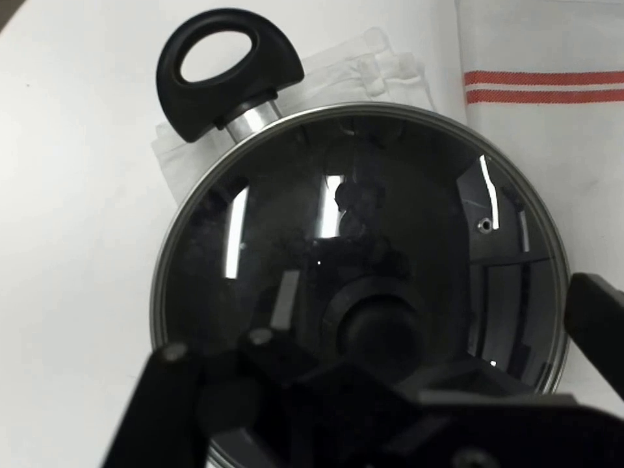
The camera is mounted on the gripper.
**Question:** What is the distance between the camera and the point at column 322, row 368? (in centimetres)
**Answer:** 9.7 centimetres

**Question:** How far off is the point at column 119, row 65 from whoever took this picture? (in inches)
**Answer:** 14.9 inches

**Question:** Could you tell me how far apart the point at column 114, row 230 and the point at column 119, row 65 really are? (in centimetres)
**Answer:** 12.7 centimetres

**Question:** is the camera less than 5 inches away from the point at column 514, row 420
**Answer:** yes

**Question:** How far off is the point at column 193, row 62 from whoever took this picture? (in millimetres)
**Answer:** 368 millimetres

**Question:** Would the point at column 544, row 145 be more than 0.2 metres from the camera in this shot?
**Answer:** yes

